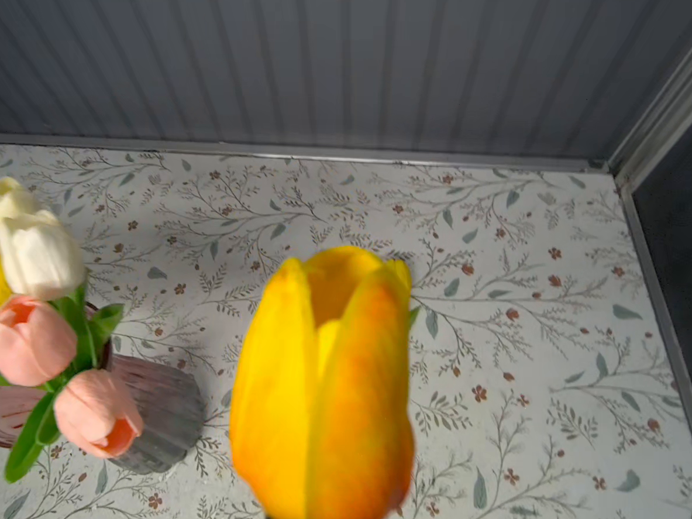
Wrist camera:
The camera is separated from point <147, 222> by 58.1 cm.
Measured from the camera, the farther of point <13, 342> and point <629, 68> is point <629, 68>.
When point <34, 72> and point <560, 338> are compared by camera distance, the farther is point <34, 72>.
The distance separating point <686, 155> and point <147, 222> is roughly 73.3 cm.
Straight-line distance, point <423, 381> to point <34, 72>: 71.1 cm.
